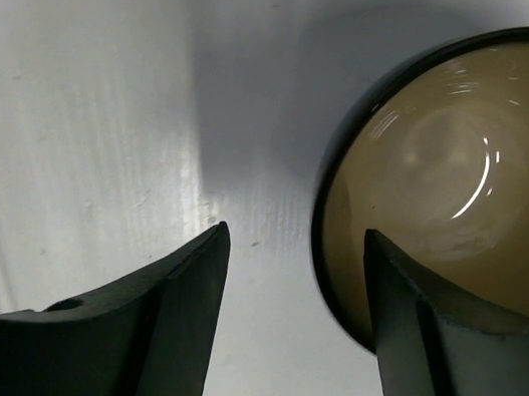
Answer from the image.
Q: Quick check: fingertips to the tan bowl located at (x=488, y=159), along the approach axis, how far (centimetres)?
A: ~4.4 cm
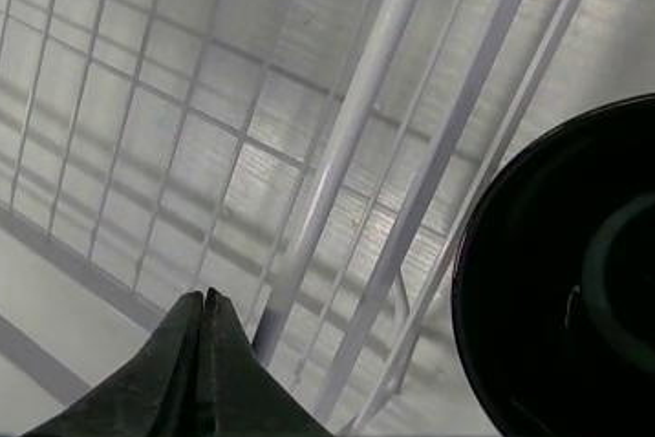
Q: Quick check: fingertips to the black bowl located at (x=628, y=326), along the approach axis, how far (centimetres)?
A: ~3.4 cm
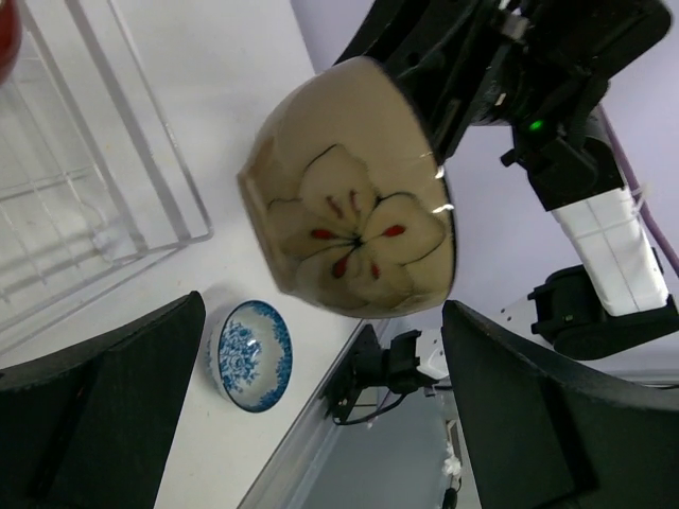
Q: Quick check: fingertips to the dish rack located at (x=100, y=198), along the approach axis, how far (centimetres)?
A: ~20.2 cm
